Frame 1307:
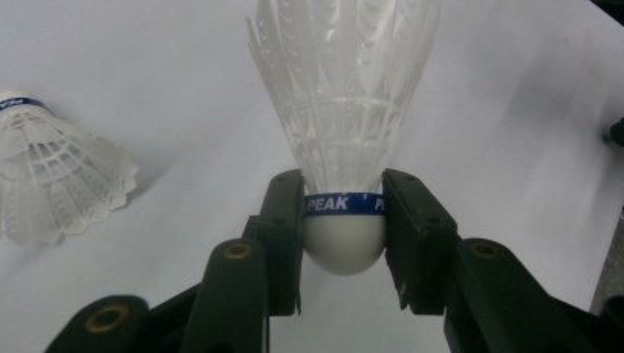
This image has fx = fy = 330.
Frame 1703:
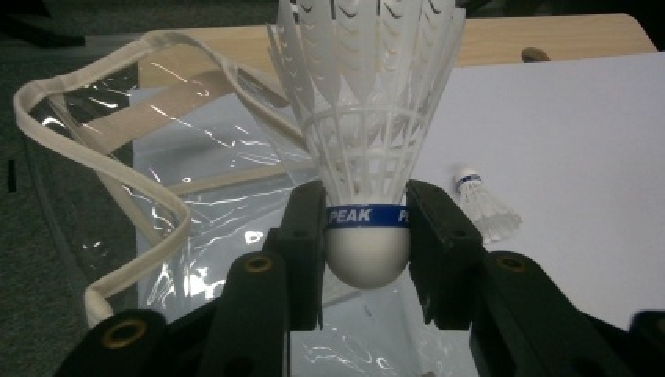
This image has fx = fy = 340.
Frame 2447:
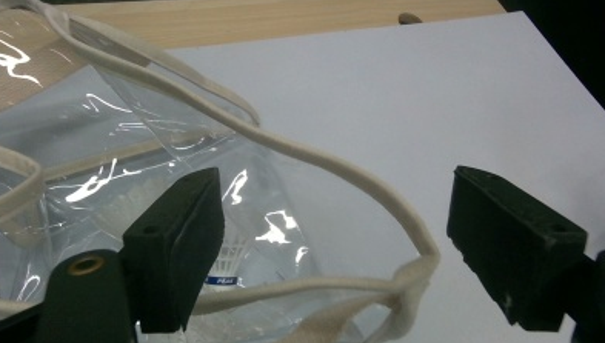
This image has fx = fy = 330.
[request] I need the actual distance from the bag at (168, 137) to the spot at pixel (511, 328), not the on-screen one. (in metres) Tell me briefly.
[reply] Around 0.39 m, point to point.
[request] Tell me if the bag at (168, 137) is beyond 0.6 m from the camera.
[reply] No
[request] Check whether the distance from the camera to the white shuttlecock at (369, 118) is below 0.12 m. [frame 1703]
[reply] Yes
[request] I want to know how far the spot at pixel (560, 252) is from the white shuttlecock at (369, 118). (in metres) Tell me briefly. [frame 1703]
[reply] Roughly 0.40 m.
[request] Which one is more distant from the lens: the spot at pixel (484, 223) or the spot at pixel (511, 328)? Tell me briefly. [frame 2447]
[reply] The spot at pixel (511, 328) sits farther back.
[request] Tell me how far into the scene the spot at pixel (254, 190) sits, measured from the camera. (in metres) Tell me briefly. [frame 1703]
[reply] Estimated at 0.33 m.
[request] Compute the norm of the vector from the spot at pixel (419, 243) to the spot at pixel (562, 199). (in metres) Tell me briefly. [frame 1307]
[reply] Just about 0.26 m.
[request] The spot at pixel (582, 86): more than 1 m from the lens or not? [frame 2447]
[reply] No
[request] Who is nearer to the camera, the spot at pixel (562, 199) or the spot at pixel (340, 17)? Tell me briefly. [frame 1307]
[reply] The spot at pixel (340, 17) is closer.
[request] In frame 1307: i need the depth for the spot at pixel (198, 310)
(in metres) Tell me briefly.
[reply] About 0.05 m from the camera.
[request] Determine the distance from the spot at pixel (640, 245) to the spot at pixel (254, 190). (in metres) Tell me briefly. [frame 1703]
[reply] About 0.45 m, straight-line.
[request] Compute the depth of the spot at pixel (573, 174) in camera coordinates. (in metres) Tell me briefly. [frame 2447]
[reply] Close to 0.46 m.
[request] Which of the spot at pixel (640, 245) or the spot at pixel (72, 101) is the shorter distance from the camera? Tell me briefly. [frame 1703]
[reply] The closer one is the spot at pixel (72, 101).
